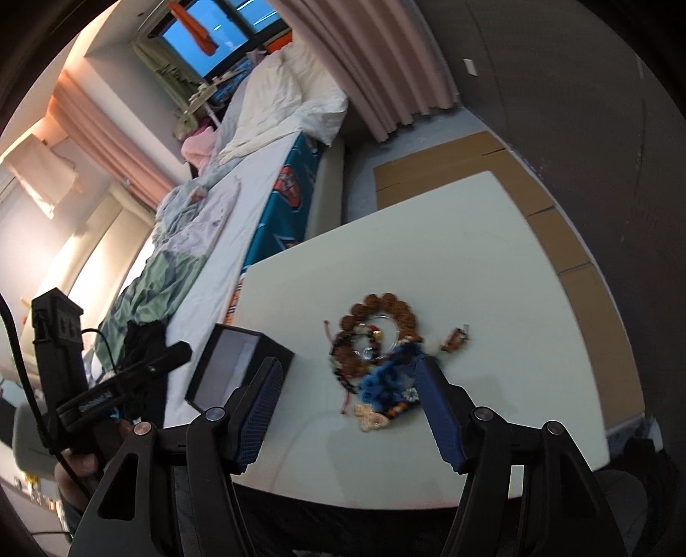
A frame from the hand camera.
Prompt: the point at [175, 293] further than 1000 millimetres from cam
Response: no

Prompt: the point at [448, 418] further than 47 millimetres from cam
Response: yes

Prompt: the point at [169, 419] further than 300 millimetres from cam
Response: yes

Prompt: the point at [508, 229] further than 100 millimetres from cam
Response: yes

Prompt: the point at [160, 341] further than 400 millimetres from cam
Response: yes

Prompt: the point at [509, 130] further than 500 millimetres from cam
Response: yes

